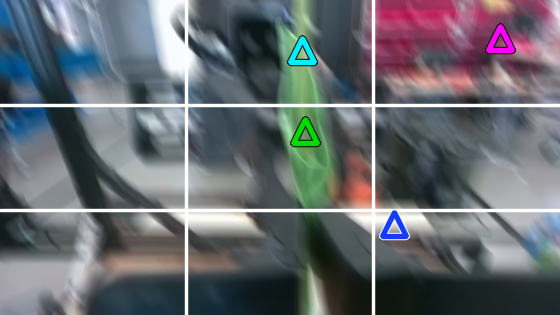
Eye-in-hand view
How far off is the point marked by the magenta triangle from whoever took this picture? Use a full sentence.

The distance between the lens and the point marked by the magenta triangle is 3.978 metres.

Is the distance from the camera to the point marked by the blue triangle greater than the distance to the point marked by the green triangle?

Yes

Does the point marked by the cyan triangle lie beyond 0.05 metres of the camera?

Yes

